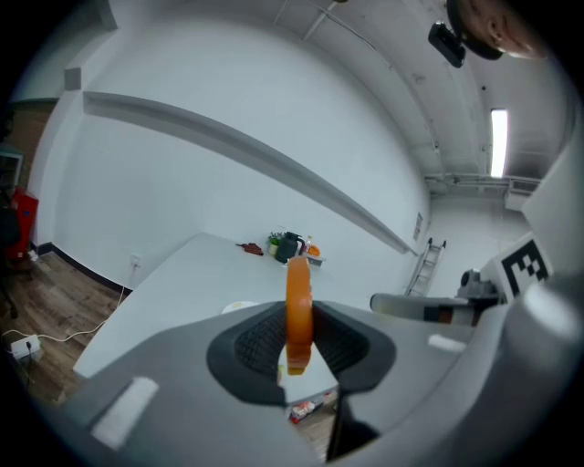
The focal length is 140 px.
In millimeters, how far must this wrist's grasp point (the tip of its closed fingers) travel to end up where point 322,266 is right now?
1331

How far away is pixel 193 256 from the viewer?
46.5cm

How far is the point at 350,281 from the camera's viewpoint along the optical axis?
1625 mm

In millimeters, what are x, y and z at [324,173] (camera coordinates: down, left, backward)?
(-483, -251, -1049)

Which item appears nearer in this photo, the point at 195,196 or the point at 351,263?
the point at 195,196

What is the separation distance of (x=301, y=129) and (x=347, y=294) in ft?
3.853

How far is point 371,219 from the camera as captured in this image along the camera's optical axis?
155.2 cm

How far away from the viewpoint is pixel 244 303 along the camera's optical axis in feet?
1.055

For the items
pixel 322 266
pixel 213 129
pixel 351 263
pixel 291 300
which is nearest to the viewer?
pixel 291 300

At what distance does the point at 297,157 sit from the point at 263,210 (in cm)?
47.2

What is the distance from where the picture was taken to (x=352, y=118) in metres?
1.096

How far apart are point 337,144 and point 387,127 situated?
113.3 centimetres

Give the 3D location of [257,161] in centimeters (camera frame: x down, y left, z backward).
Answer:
(-53.3, 26.5, -94.1)

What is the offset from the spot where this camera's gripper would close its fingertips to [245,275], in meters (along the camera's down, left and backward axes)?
(0.113, 0.192, -0.396)

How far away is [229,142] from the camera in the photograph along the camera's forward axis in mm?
826

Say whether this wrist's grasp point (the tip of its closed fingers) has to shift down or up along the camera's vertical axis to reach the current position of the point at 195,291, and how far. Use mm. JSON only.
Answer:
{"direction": "down", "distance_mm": 94}

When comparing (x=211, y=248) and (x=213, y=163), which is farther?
(x=213, y=163)

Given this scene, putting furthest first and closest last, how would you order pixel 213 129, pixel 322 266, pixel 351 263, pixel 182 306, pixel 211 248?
1. pixel 351 263
2. pixel 322 266
3. pixel 213 129
4. pixel 211 248
5. pixel 182 306

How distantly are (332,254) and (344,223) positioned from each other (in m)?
0.362

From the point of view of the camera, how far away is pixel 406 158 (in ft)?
5.462

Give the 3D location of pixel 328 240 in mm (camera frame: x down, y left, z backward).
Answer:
(71, -356, -1350)

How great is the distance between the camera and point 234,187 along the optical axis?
90.4 centimetres

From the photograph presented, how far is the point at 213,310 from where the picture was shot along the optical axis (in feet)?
0.853

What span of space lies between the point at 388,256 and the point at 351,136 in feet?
6.118

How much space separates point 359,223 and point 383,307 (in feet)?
5.130

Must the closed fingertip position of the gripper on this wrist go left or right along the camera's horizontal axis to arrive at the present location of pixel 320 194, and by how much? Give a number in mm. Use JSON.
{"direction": "right", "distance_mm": 243}

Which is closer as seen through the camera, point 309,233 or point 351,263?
point 309,233
